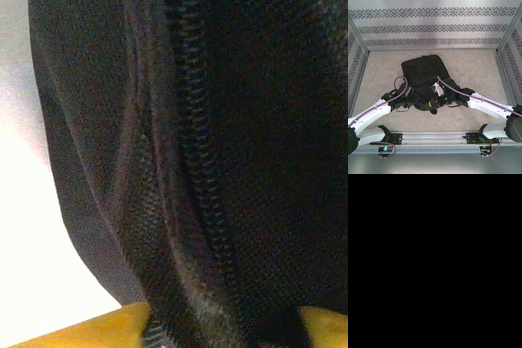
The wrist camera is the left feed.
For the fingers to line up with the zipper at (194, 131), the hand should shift 0.5 cm to the left.
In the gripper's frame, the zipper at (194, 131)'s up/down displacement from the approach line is 4.9 cm up.
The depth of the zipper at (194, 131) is 6.6 cm.
